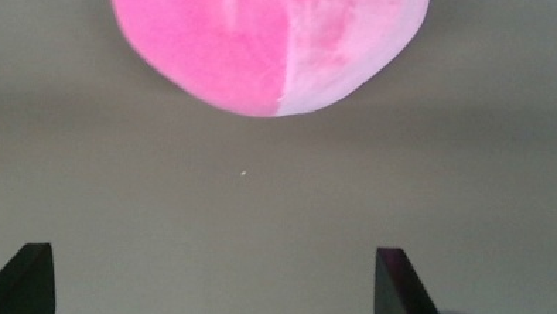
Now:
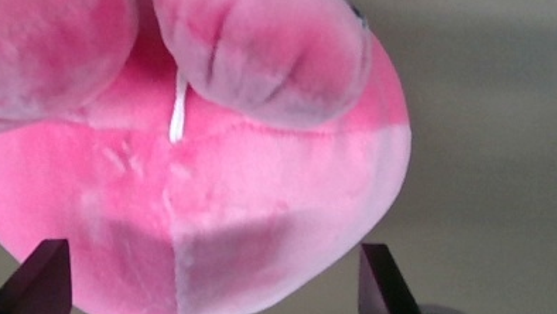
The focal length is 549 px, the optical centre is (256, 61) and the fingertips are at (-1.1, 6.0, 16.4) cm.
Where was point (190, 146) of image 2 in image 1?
out of view
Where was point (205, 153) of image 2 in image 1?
out of view
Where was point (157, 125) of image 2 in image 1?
out of view
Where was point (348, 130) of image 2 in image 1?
out of view
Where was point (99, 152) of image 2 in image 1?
out of view
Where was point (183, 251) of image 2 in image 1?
[294, 23]
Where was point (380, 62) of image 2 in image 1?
out of view
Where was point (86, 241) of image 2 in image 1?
[226, 29]
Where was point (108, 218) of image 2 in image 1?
[242, 11]
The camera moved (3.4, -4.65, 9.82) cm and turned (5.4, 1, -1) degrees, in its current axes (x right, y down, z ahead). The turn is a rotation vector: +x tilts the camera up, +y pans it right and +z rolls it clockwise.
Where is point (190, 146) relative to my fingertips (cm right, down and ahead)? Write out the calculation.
Same point in image 1: out of view, so can't triangulate
Estimated depth: about 15.0 cm
Right of the camera = (x - centre x) * depth / focal length = (190 - 256) * 15.0 / 549 = -1.8 cm
Down from the camera = (y - centre y) * depth / focal length = (146 - 61) * 15.0 / 549 = 2.3 cm
From the fingertips = (right, down, depth) - fingertips = (-1.8, 2.3, 15.0) - (-1.1, 6.0, 16.4) = (-0.7, -3.7, -1.4) cm
If I closed now, would that point be between the fingertips? no
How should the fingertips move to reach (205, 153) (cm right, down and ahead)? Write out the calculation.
Same point in image 1: out of view, so can't triangulate
Estimated depth: about 15.1 cm
Right of the camera = (x - centre x) * depth / focal length = (205 - 256) * 15.1 / 549 = -1.4 cm
Down from the camera = (y - centre y) * depth / focal length = (153 - 61) * 15.1 / 549 = 2.5 cm
From the fingertips = (right, down, depth) - fingertips = (-1.4, 2.5, 15.1) - (-1.1, 6.0, 16.4) = (-0.3, -3.5, -1.3) cm
If I closed now, would that point be between the fingertips? no
